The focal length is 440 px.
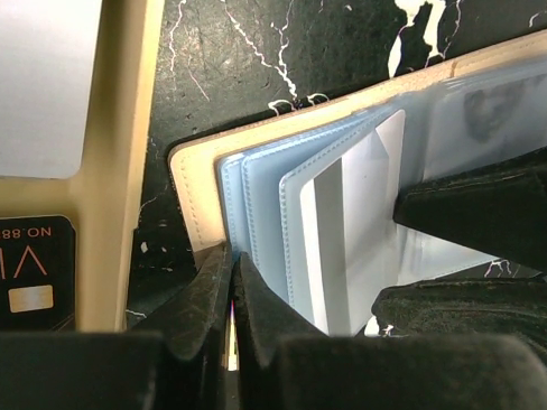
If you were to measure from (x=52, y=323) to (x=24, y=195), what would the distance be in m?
0.041

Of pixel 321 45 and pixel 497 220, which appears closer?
pixel 321 45

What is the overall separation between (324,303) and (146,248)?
7.4cm

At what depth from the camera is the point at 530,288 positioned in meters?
0.116

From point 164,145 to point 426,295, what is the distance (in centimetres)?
8.6

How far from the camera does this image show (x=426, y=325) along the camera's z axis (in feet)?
0.435

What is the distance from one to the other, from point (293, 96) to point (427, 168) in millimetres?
64

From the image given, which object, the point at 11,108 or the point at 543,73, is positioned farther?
the point at 543,73

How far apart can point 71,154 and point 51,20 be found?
0.022m

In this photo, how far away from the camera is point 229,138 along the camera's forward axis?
4.95 inches

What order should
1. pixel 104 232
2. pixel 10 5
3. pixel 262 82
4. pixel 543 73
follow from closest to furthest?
pixel 10 5 < pixel 104 232 < pixel 262 82 < pixel 543 73

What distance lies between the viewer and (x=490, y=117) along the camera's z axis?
16.1cm

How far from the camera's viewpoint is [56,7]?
0.062 metres

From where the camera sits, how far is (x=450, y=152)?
0.539 ft

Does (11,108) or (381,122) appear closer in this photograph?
(11,108)

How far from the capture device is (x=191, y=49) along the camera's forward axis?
0.363 feet

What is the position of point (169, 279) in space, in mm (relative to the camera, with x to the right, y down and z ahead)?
(-35, 25, 146)

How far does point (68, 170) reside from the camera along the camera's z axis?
2.98 inches

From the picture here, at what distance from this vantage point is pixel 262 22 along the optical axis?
11.6 cm

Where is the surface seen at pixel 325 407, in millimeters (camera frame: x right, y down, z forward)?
(4, 14, 31)

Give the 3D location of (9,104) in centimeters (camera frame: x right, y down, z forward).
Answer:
(-4.2, -1.6, 6.6)

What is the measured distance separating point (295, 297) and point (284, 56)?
0.085 m

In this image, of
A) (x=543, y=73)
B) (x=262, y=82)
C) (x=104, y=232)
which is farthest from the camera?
(x=543, y=73)
